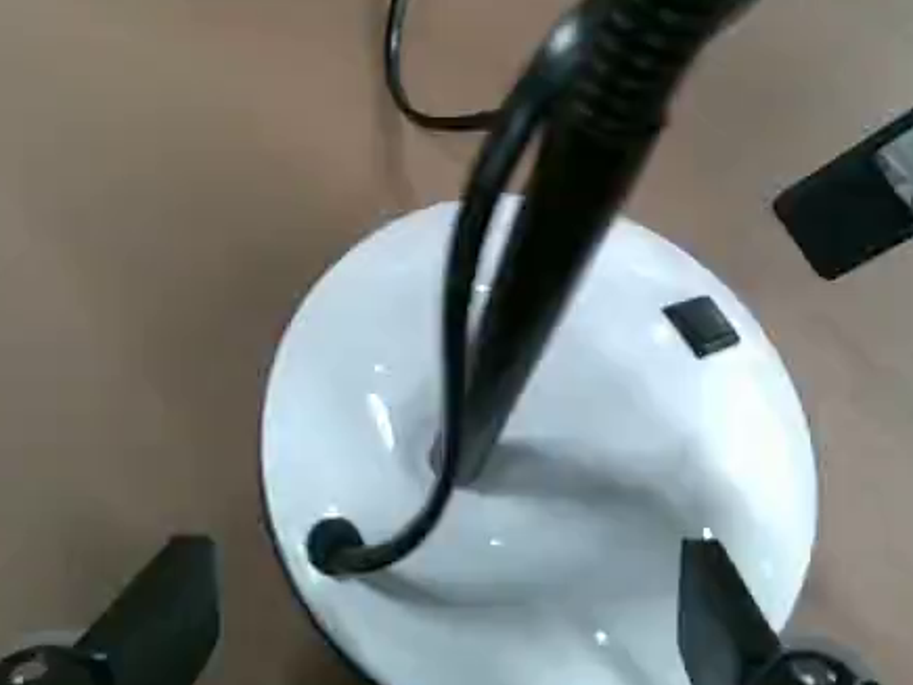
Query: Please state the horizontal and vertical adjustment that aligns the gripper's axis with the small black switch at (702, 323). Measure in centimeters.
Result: right: 6cm / up: 3cm
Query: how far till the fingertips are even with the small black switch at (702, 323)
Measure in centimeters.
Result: 7cm
